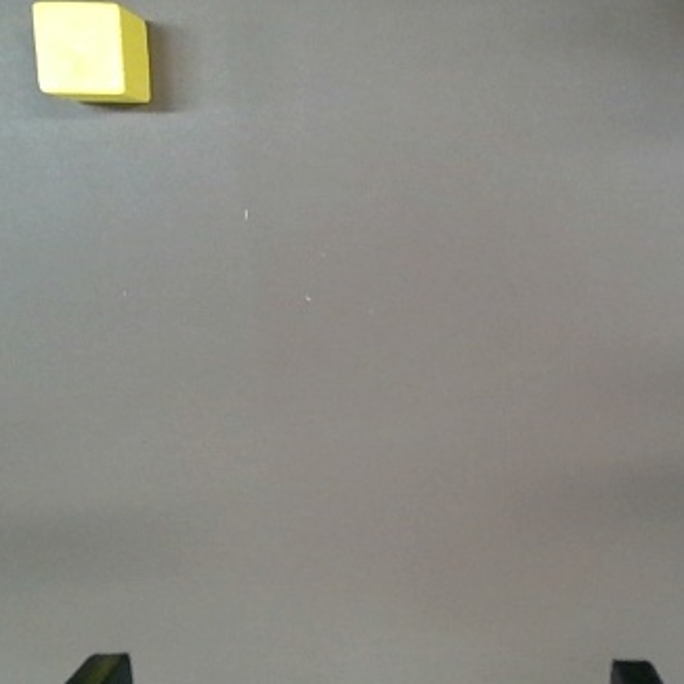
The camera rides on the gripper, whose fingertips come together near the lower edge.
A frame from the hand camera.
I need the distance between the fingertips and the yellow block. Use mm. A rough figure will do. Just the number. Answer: 430
